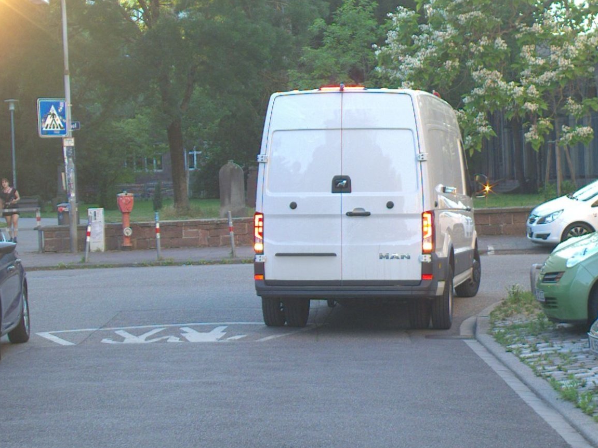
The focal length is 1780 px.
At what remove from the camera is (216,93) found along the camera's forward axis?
213 ft

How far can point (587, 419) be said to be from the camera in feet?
40.2

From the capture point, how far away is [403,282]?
18.1 meters

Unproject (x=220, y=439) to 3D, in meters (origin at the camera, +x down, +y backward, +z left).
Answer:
(1.34, -11.14, 0.49)

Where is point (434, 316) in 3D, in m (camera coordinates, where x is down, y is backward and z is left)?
(0.98, -18.97, -1.44)

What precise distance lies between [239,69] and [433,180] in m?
36.3

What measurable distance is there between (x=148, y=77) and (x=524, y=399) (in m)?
42.0

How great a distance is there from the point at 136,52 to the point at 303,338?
125ft

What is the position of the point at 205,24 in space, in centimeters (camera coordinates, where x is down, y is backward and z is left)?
(-595, -5340, 281)

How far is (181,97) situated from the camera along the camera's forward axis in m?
59.2

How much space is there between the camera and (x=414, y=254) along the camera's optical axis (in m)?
18.1

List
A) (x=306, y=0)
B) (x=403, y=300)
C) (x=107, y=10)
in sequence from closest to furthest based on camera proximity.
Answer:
(x=403, y=300) → (x=306, y=0) → (x=107, y=10)

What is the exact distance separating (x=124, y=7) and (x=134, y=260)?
66.5 ft

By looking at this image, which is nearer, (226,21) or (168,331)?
(168,331)

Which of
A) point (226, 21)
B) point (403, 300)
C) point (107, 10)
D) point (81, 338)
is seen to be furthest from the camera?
point (107, 10)

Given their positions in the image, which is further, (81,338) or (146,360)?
(81,338)

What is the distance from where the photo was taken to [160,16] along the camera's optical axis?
207 ft

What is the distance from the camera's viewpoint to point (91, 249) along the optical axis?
1531 inches

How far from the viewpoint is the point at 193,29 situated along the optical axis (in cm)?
5380

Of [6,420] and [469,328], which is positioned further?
[469,328]

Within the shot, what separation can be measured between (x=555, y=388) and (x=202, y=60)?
1574 inches

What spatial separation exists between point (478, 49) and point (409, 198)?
67.2 feet

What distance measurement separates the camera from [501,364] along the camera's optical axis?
53.0ft
